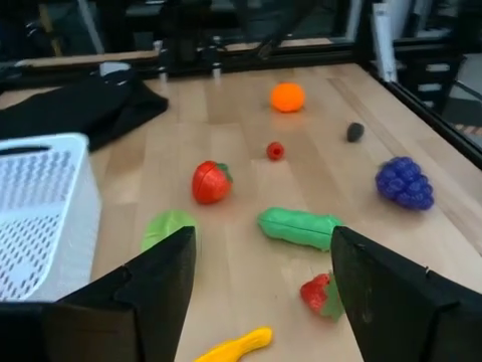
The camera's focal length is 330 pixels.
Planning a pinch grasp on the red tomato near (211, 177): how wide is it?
Looks like 4.2 centimetres.
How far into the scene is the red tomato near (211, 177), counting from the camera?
That's 34.6 centimetres.
